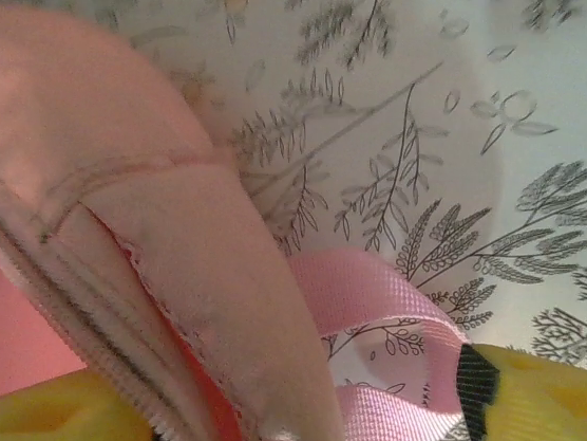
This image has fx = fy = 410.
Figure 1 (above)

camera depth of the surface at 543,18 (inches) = 4
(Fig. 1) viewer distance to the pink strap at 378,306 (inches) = 5
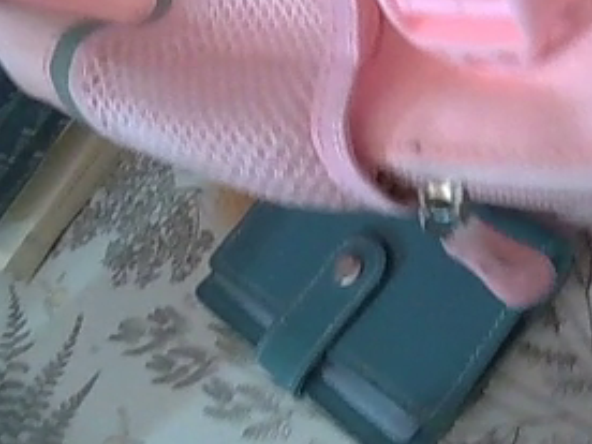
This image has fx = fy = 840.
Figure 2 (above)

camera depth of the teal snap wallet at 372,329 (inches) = 10
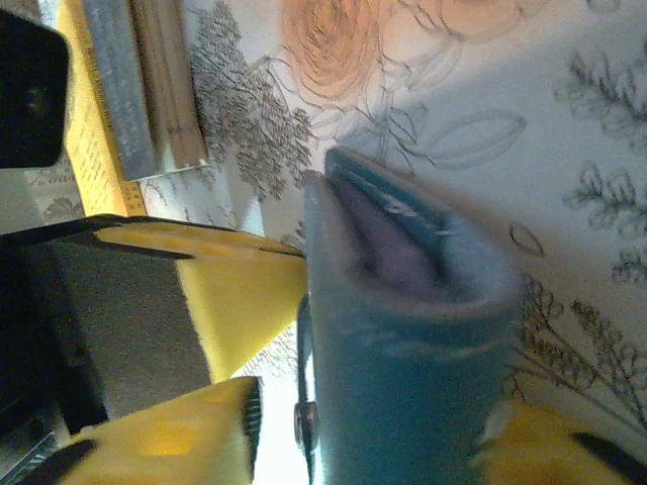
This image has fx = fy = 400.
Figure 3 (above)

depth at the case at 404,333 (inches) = 2
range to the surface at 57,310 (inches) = 4
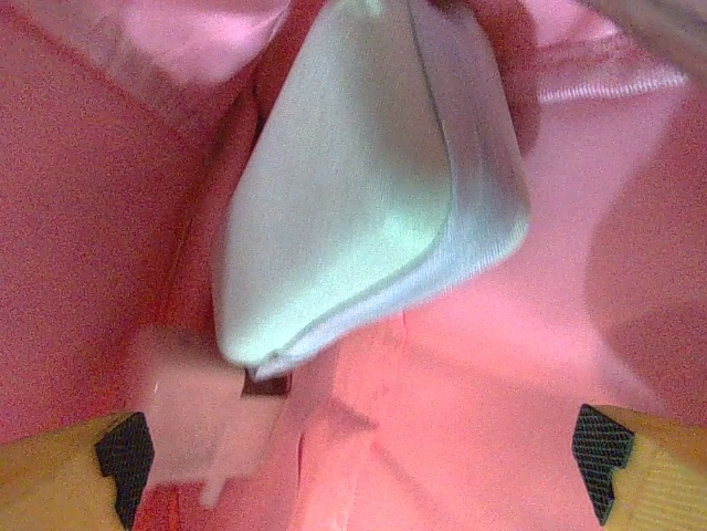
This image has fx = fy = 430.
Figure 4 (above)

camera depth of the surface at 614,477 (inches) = 3
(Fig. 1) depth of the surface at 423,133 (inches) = 5
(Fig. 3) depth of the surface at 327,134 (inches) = 4
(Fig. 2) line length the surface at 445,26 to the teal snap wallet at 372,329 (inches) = 5
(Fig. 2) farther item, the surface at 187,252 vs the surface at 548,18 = surface at 187,252
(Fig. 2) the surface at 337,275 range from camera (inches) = 10
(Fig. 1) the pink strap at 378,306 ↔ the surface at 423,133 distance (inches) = 2
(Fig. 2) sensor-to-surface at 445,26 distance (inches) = 6
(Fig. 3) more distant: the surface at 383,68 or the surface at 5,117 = surface at 5,117
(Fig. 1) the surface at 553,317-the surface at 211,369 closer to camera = surface at 211,369
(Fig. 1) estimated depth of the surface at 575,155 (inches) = 4
